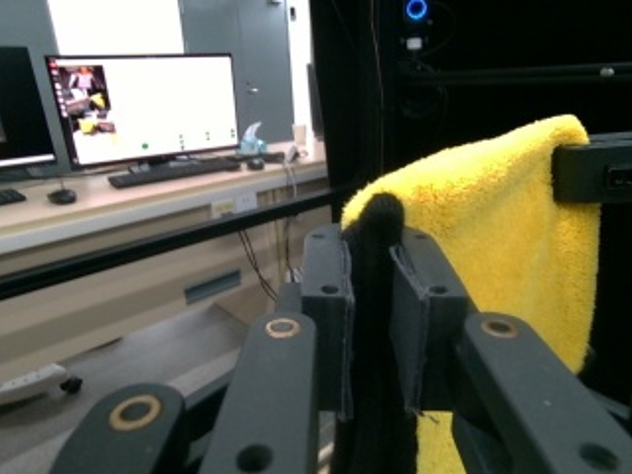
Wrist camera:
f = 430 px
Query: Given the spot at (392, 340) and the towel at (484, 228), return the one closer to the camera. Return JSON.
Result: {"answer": "spot at (392, 340)"}
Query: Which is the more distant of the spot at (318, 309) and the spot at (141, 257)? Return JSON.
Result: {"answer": "spot at (141, 257)"}
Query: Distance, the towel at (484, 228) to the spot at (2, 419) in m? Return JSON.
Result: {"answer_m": 1.829}
